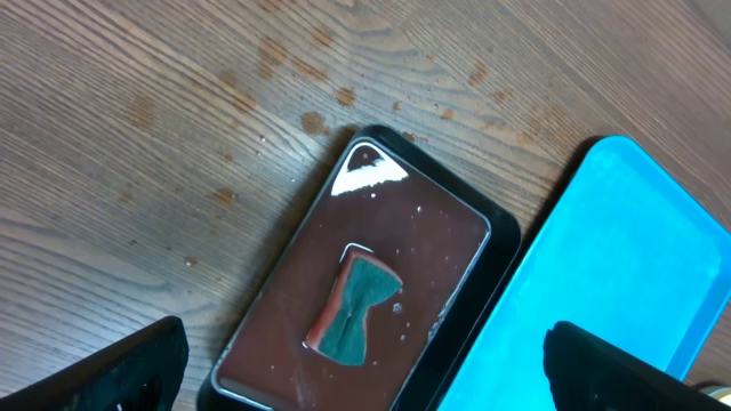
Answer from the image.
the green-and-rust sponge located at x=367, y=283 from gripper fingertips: 9 inches.
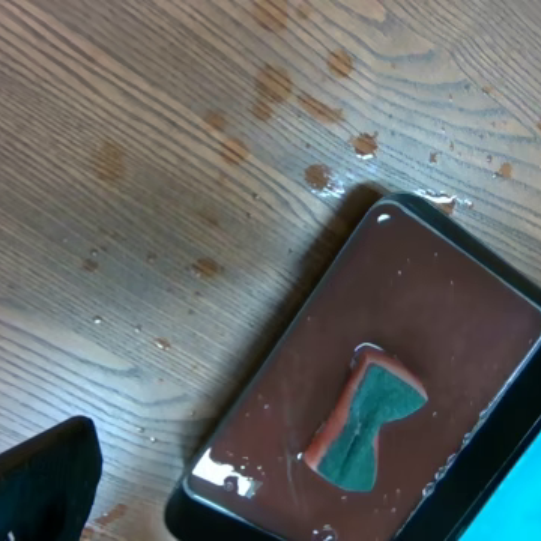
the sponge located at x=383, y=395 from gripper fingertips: 9 inches.
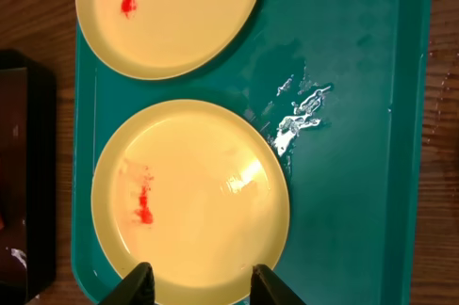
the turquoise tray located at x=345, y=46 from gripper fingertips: 9 inches.
